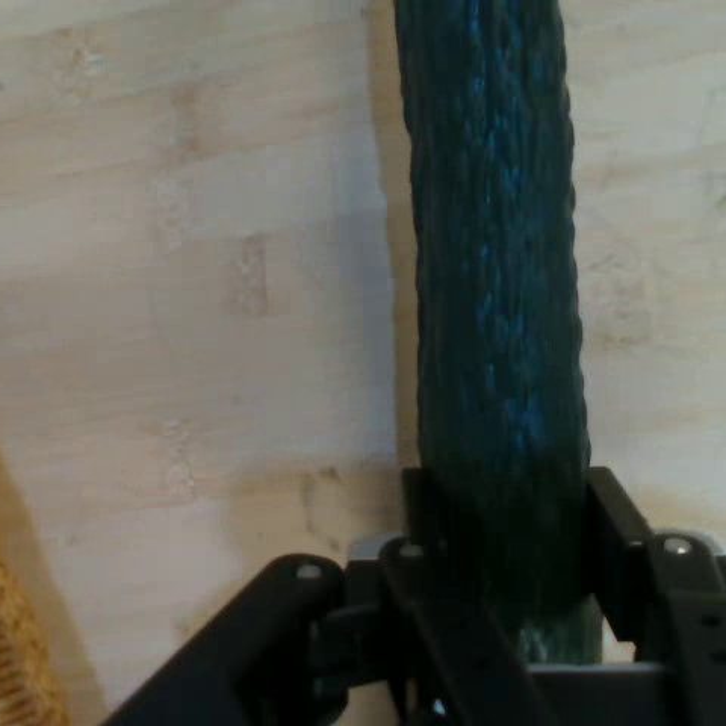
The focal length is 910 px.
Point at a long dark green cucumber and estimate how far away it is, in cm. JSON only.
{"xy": [505, 446], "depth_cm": 16.5}
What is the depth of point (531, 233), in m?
0.167
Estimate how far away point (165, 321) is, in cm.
25.6
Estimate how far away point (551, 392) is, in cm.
16.7
